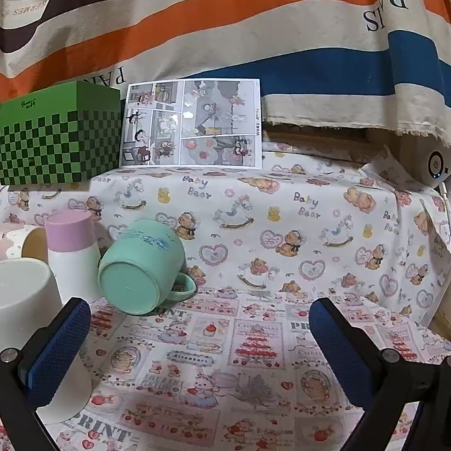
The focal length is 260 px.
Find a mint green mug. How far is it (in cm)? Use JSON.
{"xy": [138, 271], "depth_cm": 25.6}
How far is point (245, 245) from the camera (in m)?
0.323
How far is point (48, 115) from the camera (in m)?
0.279
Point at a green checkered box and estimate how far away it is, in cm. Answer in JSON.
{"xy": [58, 133], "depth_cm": 28.7}
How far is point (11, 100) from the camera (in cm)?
27.6
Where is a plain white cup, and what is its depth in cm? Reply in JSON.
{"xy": [11, 298], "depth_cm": 11.8}
